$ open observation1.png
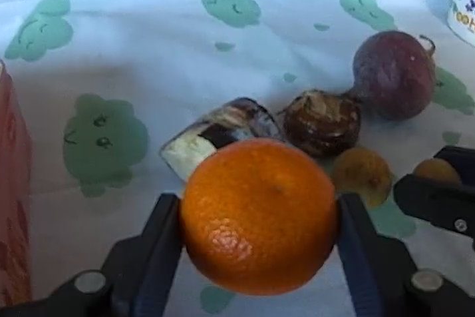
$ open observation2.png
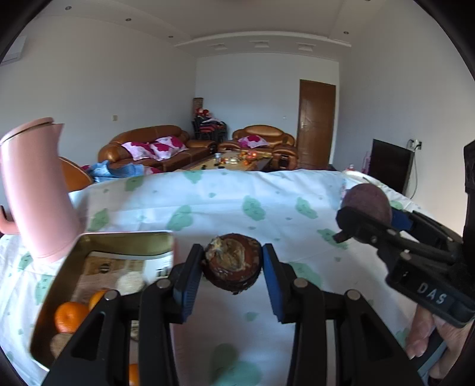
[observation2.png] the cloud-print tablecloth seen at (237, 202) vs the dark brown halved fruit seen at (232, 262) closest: the dark brown halved fruit
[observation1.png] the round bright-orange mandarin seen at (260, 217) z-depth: 9.9 centimeters
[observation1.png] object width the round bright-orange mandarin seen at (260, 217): 4.3 centimeters
